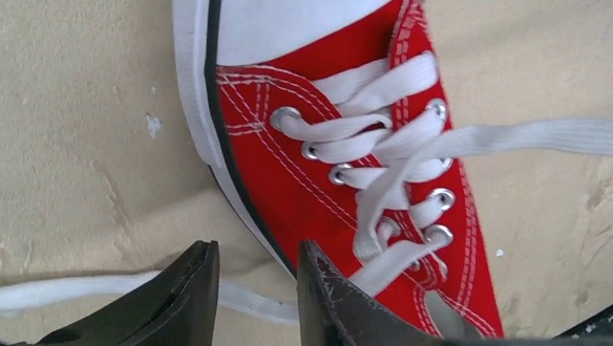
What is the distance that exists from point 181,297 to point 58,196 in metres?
0.087

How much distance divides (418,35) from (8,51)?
0.127 metres

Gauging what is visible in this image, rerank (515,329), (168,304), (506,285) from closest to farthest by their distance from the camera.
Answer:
1. (168,304)
2. (506,285)
3. (515,329)

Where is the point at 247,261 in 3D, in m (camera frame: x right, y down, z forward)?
(-0.026, 0.038, 0.195)

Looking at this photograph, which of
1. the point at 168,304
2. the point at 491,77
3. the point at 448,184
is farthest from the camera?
the point at 491,77

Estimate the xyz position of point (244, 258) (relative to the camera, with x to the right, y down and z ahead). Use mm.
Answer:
(-27, 37, 194)

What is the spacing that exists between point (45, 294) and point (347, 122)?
126mm

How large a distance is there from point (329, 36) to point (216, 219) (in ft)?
0.291

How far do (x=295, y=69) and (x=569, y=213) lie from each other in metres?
0.233

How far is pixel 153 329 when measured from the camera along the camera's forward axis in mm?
74

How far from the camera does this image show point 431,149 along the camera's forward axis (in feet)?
0.494

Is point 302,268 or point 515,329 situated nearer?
point 302,268

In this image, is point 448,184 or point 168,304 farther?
point 448,184

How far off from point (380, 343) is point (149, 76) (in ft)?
0.403

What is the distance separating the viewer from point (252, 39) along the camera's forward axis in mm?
127

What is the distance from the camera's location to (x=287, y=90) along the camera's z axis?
136mm

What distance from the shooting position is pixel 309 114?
14.3 centimetres

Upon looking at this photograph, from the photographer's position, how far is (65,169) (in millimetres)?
151

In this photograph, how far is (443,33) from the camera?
203mm

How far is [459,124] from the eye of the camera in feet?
0.735

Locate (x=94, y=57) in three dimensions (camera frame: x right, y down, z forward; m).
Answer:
(-0.070, -0.038, 0.144)

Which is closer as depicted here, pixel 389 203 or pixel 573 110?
pixel 389 203

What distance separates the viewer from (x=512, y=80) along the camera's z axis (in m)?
0.230
